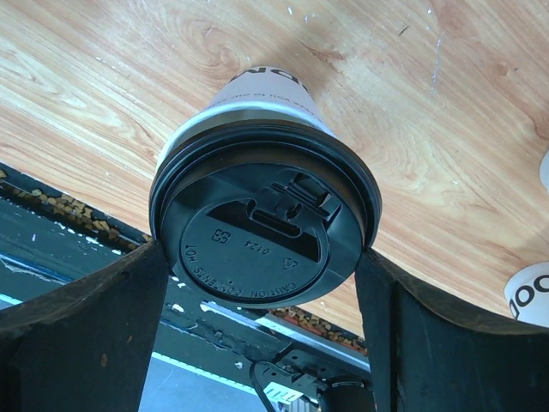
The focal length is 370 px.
Question: In this picture, how far from the camera is the spot at pixel x=432, y=106? Round it. Say it as you would aloud.
Answer: twenty-five centimetres

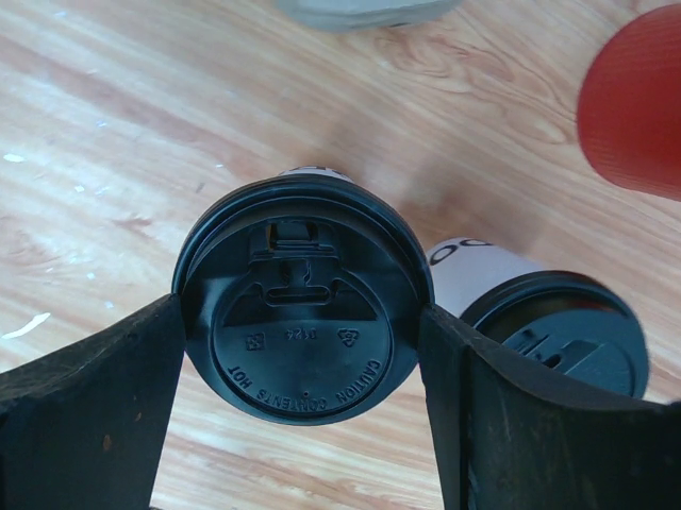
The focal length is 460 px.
Question: In this picture, how far from the camera is the spot at pixel x=557, y=209? Round it. Say it as you would aloud.
Answer: thirty centimetres

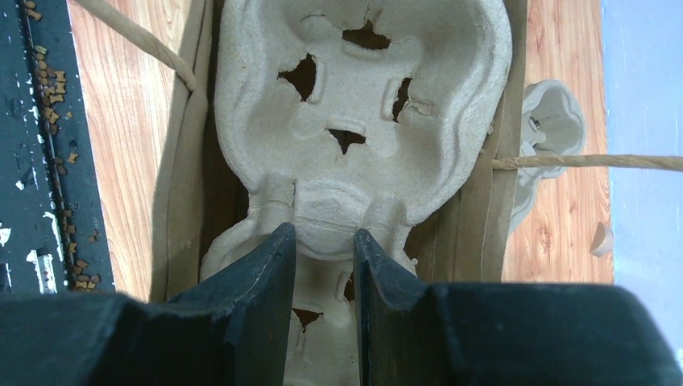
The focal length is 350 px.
Question: In this picture, how far from the camera is the spot at pixel x=129, y=137? Round it. Say it as you would aloud.
Answer: thirty-two centimetres

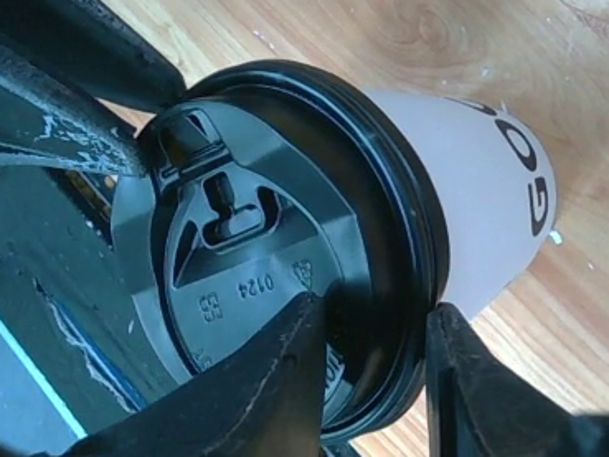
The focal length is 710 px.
Question: In this picture, how far from the camera is the spot at pixel x=547, y=386? Round it. Say it as you would aloud.
Answer: twenty-four centimetres

